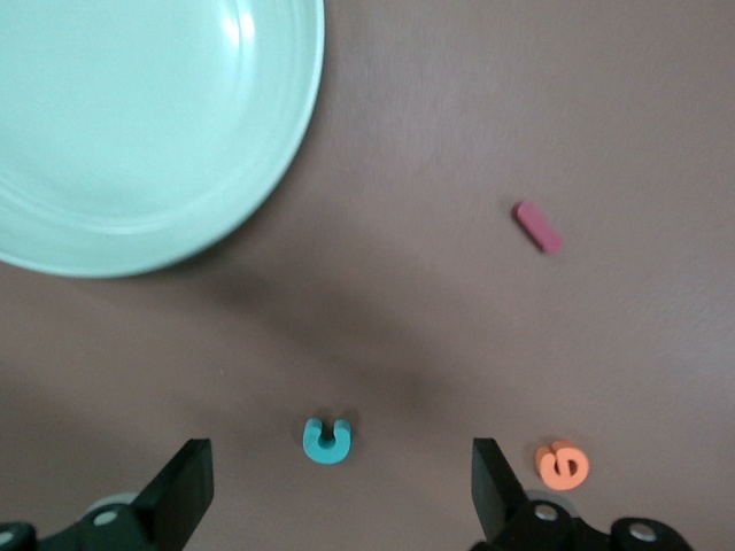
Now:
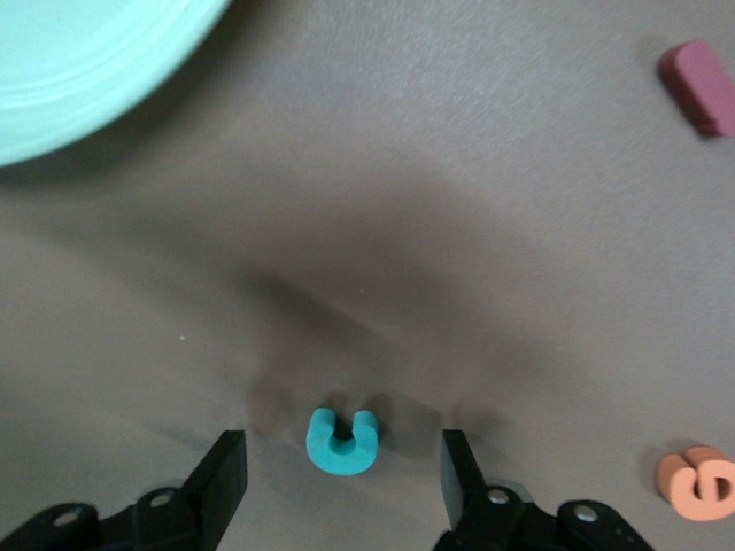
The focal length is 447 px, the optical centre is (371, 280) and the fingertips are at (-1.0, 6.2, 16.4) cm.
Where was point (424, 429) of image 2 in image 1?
[382, 430]
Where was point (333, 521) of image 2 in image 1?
[320, 497]
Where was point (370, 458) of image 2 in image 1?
[345, 451]
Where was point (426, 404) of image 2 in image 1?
[382, 413]
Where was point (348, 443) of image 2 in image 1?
[330, 441]
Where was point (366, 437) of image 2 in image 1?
[343, 437]
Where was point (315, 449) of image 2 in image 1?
[308, 446]
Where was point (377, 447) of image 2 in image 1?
[350, 443]
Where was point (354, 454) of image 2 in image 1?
[334, 448]
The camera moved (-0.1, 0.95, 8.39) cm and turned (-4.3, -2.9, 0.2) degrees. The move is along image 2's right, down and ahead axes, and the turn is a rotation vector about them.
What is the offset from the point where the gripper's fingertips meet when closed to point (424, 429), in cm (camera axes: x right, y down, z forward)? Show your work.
In image 1: (382, 430)
Lens distortion: small
Without the rotation = (382, 430) rotated by (4.3, 2.9, -0.2) degrees = (405, 394)
Disparity in y = 394 - 429 = -35 px
Pixels from centre = 394 - 280 = 114 px
Depth = (focal length * move down - pixels from centre * move ahead) / disparity = (447 * 0.95 - 114 * 8.39) / (-35) = (424.65 - 956.46) / (-35) = -531.81 / (-35) = 15.2 cm
Right of the camera = (x - centre x) * depth / focal length = (424 - 371) * 15.2 / 447 = 1.8 cm
Down from the camera = (y - centre y) * depth / focal length = (429 - 280) * 15.2 / 447 = 5.1 cm
From the fingertips = (right, down, depth) - fingertips = (1.8, 5.1, 15.2) - (-1.0, 6.2, 16.4) = (2.8, -1.1, -1.2) cm
Would closing now pinch that exact spot? maybe
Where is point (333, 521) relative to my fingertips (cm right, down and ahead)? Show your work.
In image 1: (320, 497)
Lens distortion: small
Without the rotation = (320, 497) rotated by (4.3, 2.9, -0.2) degrees = (345, 456)
Disparity in y = 456 - 521 = -65 px
Pixels from centre = 456 - 280 = 176 px
Depth = (focal length * move down - pixels from centre * move ahead) / disparity = (447 * 0.95 - 176 * 8.39) / (-65) = (424.65 - 1476.64) / (-65) = -1051.99 / (-65) = 16.2 cm
Right of the camera = (x - centre x) * depth / focal length = (333 - 371) * 16.2 / 447 = -1.4 cm
Down from the camera = (y - centre y) * depth / focal length = (521 - 280) * 16.2 / 447 = 8.7 cm
From the fingertips = (right, down, depth) - fingertips = (-1.4, 8.7, 16.2) - (-1.0, 6.2, 16.4) = (-0.4, 2.5, -0.2) cm
Would closing now pinch that exact spot? no
